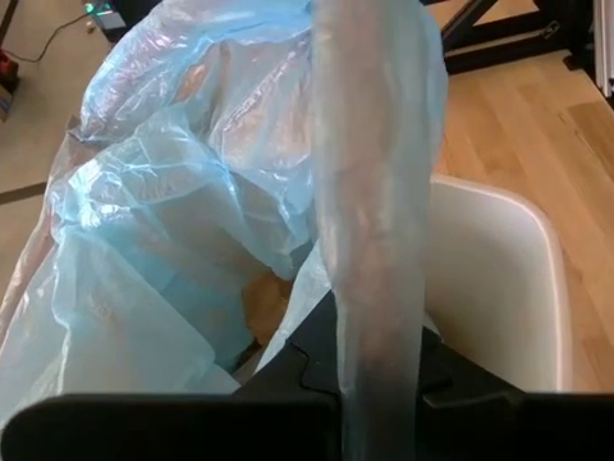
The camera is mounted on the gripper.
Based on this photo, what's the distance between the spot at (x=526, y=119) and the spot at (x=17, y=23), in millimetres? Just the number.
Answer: 3232
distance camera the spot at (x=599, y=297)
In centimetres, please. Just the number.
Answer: 41.7
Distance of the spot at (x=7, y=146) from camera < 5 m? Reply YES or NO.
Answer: YES.
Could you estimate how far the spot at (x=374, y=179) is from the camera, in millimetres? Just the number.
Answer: 71
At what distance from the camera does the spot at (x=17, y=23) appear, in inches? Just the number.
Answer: 104.8
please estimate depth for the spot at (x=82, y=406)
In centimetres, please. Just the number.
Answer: 3.4
